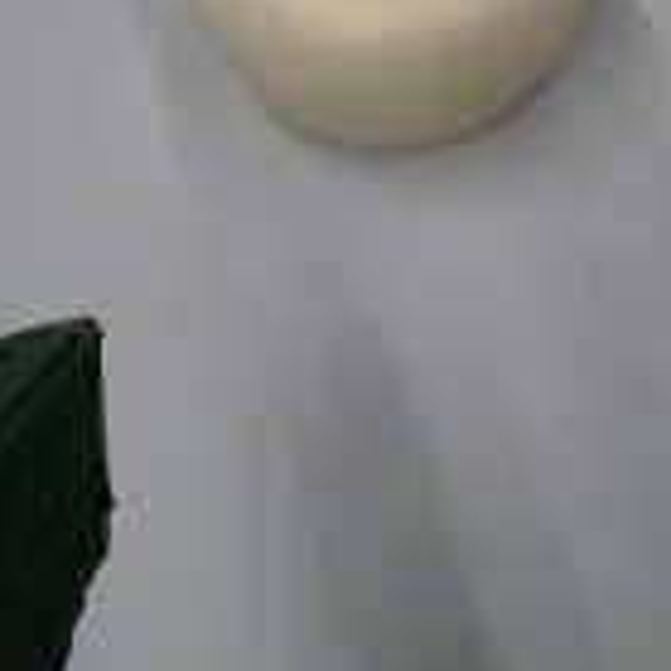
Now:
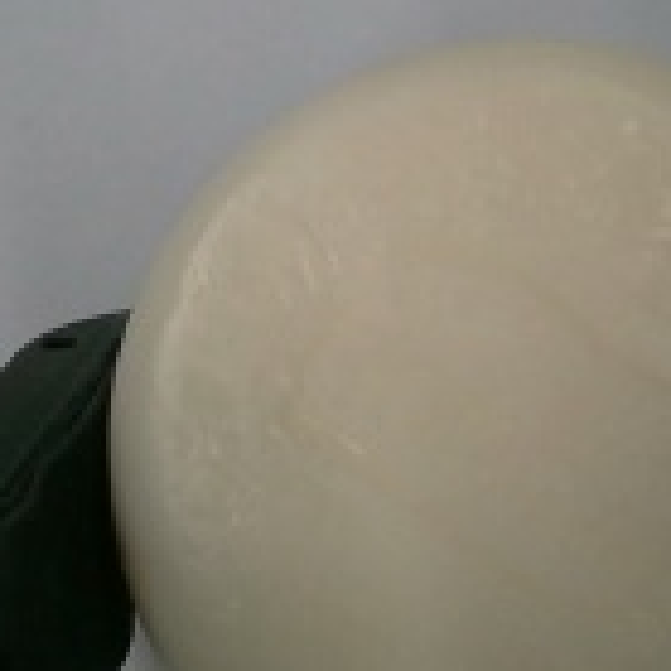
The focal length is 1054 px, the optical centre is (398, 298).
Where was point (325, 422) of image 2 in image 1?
out of view
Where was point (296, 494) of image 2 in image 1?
out of view
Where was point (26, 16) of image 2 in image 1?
out of view
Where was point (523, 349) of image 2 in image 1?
out of view
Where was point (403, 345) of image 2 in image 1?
out of view
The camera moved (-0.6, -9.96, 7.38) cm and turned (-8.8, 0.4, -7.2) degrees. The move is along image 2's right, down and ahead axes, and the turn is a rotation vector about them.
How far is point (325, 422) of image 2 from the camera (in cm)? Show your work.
In image 1: out of view, so can't triangulate
Depth by eye: about 6.4 cm
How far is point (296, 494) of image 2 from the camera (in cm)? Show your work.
In image 1: out of view, so can't triangulate
Depth by eye: about 6.4 cm
